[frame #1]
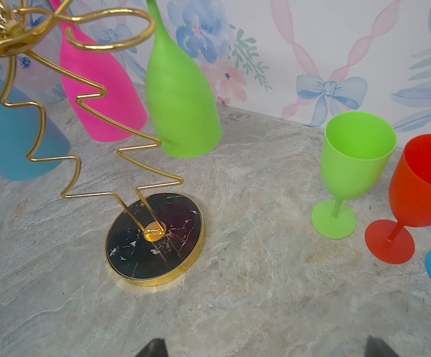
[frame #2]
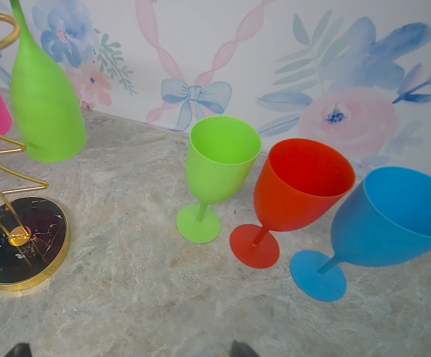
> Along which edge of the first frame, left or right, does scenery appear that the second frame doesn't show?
left
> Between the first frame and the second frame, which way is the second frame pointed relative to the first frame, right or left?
right
